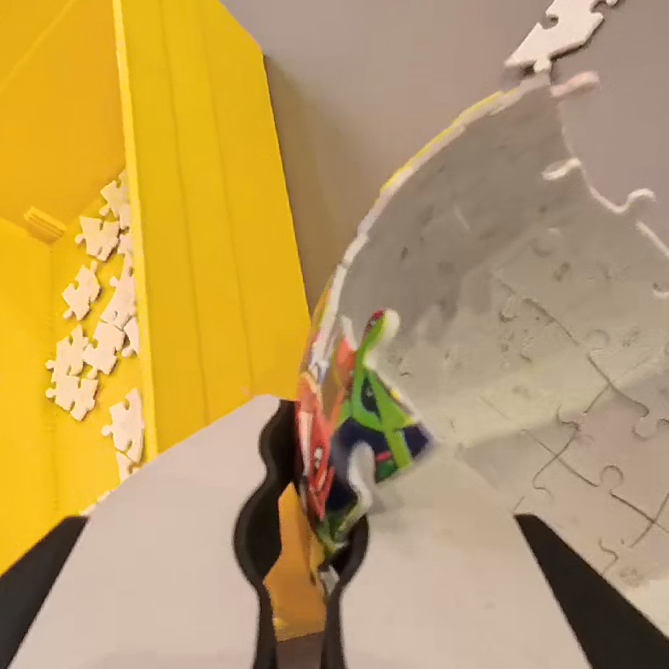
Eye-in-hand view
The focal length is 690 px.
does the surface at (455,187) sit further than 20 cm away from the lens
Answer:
No
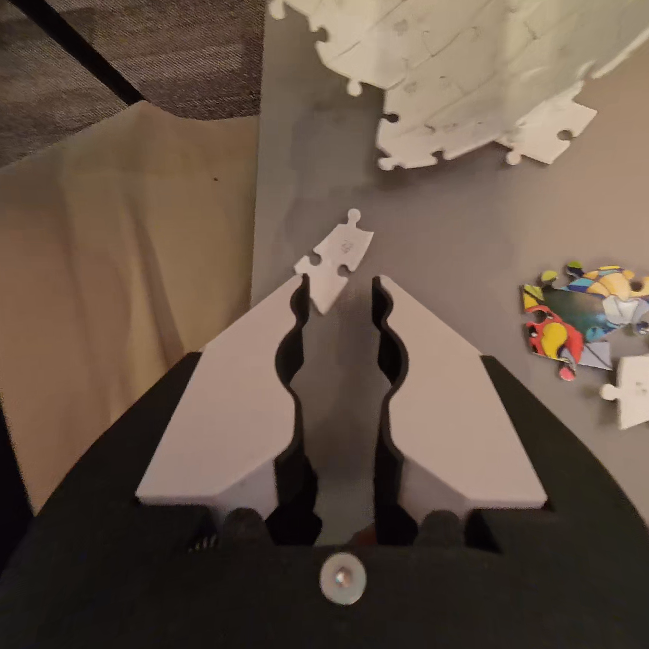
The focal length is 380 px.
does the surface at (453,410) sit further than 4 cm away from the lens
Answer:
Yes
